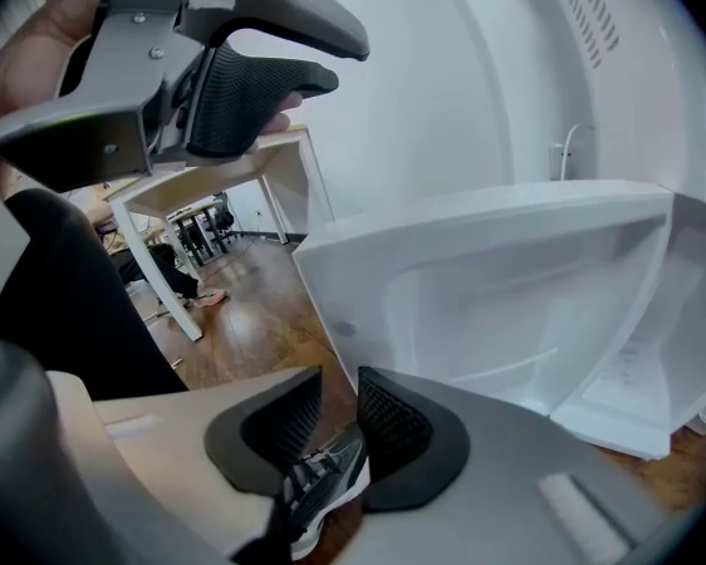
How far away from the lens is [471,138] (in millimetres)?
244

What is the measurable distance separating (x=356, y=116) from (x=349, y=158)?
115 millimetres

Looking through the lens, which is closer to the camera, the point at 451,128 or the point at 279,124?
the point at 279,124

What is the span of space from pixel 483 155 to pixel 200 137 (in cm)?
37.6

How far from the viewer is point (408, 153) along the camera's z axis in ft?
1.124

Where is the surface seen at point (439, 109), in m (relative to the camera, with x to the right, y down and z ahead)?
(0.156, -0.305, 0.249)

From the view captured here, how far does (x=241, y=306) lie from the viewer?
88.5cm

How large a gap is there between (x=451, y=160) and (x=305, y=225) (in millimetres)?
1235

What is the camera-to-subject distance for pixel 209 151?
0.253 ft

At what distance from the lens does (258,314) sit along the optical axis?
79.0cm

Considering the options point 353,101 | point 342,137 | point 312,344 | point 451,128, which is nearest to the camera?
point 451,128

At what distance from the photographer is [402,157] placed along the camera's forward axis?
35.8cm

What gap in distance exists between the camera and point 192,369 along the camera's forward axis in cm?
57.9

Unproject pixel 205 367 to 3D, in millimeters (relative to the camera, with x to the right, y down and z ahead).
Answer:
(-561, 330, 578)

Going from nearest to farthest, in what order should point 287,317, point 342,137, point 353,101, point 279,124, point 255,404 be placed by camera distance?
point 255,404, point 279,124, point 353,101, point 342,137, point 287,317

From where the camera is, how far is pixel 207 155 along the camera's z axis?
3.13 inches

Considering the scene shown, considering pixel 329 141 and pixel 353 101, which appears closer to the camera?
pixel 353 101

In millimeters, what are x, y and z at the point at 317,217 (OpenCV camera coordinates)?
(-237, -432, 1208)

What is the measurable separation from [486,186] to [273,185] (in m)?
1.627

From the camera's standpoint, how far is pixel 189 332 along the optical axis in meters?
0.697

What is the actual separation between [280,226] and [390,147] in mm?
1558

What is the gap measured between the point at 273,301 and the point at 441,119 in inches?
34.70

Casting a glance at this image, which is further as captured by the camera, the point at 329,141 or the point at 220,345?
the point at 220,345
